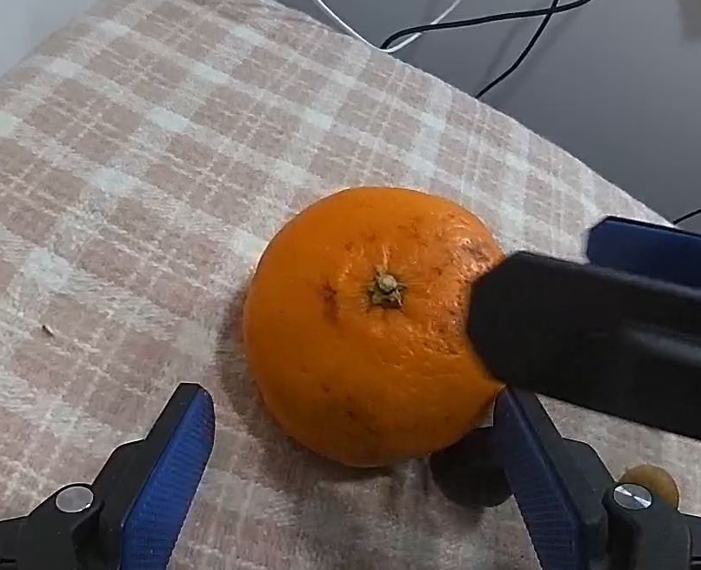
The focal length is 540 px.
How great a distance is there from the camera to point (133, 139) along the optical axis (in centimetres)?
17.4

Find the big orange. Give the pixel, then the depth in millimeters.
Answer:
(372, 324), 113 millimeters

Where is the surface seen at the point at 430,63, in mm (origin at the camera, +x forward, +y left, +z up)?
(424, -68, 187)

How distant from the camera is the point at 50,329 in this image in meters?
0.13

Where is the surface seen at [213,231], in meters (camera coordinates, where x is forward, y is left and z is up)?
(0.168, 0.044, 0.017)

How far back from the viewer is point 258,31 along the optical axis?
23.7 centimetres

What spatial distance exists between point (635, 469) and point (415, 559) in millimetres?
95

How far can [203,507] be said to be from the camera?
0.394 feet

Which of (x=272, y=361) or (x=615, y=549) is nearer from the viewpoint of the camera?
(x=615, y=549)

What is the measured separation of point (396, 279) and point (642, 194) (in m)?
0.46

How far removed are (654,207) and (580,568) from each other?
510mm

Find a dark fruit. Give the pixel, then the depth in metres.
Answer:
(468, 472), 0.144 metres

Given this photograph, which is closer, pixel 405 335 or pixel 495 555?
pixel 405 335

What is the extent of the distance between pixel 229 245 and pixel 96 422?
71 mm

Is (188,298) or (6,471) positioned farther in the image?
(188,298)

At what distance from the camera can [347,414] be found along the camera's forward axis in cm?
11.5

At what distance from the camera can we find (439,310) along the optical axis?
114mm

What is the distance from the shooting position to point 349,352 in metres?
0.11

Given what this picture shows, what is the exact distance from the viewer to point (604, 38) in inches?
14.45

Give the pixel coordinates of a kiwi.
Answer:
(650, 485)
